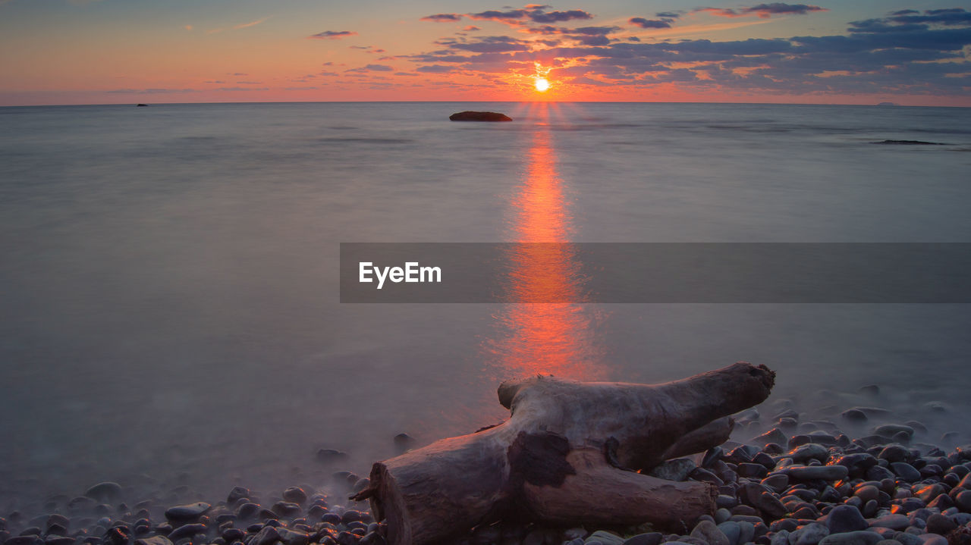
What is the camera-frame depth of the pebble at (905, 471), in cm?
274.0
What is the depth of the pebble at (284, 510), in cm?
267.0
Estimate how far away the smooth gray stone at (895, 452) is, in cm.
286.1
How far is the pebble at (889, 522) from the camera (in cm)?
225.4
